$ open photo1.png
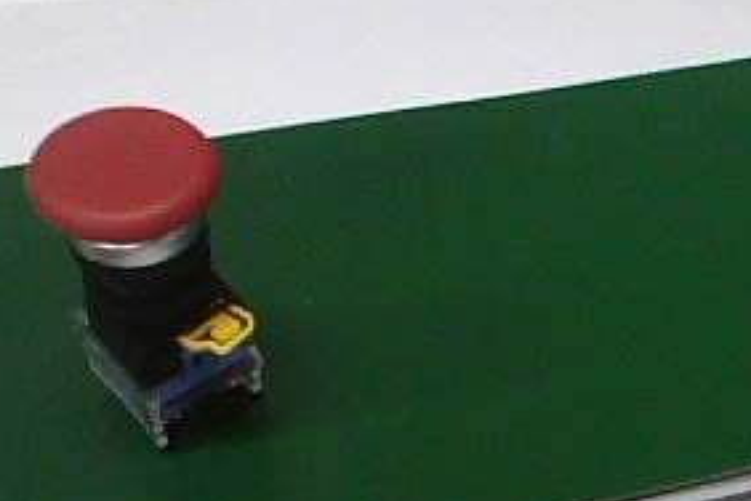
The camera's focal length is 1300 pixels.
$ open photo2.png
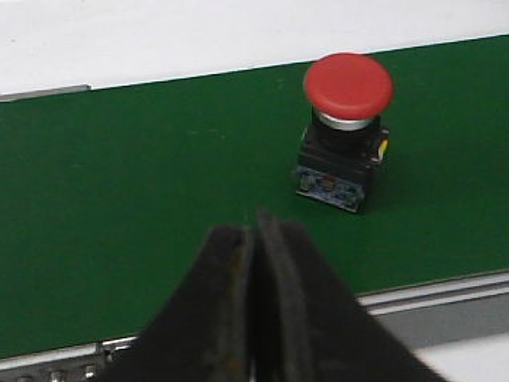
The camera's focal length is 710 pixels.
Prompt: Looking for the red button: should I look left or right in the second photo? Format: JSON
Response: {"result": "right"}

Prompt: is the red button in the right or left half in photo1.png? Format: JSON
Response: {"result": "left"}

